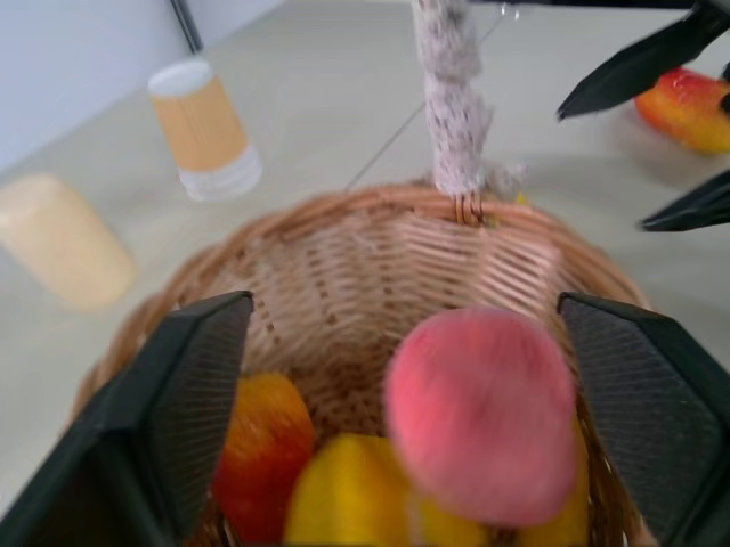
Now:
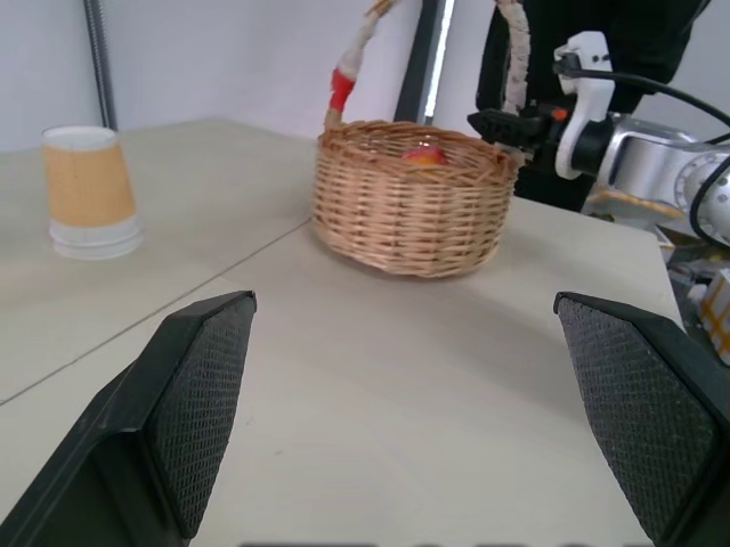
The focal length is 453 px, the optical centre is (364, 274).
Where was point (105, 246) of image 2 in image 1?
[232, 185]
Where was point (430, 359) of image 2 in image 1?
hidden
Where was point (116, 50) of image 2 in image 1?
out of view
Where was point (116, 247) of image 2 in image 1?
[242, 183]
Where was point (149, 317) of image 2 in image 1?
hidden
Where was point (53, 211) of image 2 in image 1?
[178, 161]
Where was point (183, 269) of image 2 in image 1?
[308, 193]
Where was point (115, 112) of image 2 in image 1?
[196, 24]
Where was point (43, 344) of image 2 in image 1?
hidden
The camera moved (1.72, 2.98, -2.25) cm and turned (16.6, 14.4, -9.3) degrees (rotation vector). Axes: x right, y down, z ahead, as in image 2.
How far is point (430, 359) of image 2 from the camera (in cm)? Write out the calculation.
In image 1: hidden, so can't triangulate
Depth ≈ 32.1 cm
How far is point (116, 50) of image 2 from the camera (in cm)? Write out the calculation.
In image 1: out of view, so can't triangulate
Depth ≈ 82.9 cm
